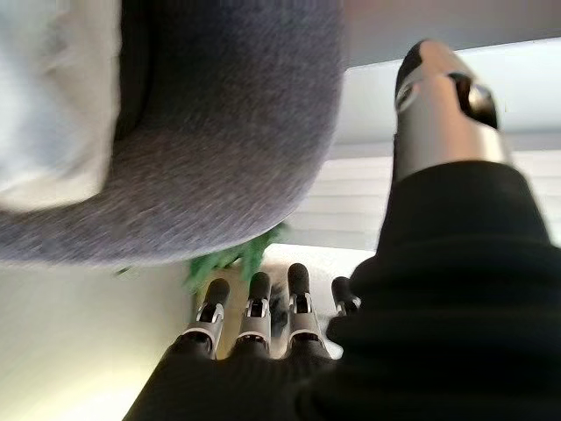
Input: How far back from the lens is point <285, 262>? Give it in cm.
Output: Estimated at 142.6 cm.
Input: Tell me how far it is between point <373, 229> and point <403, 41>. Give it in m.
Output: Best guess: 0.759 m.
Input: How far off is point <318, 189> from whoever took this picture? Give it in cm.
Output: Estimated at 123.9 cm.
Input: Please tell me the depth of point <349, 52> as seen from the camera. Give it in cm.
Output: Approximately 52.7 cm.
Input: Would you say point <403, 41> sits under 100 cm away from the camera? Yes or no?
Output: yes
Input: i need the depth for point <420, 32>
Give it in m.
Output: It's 0.487 m away.
